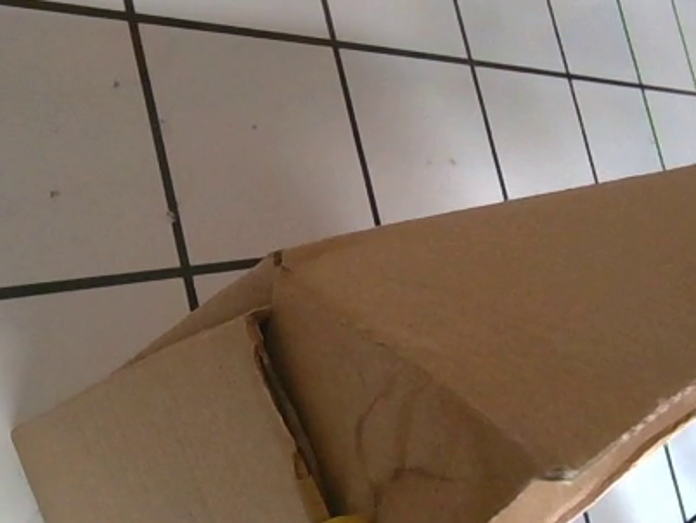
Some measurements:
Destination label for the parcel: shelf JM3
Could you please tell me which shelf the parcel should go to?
Shelf JM3

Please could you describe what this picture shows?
The picture shows a close, angled view of a brown cardboard box with its flaps open, set on pale square tiles separated by dark lines.

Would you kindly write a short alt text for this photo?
An open brown cardboard box on a white tiled surface with dark grout lines.

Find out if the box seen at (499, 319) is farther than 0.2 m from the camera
no

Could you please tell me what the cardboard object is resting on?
A tiled floor

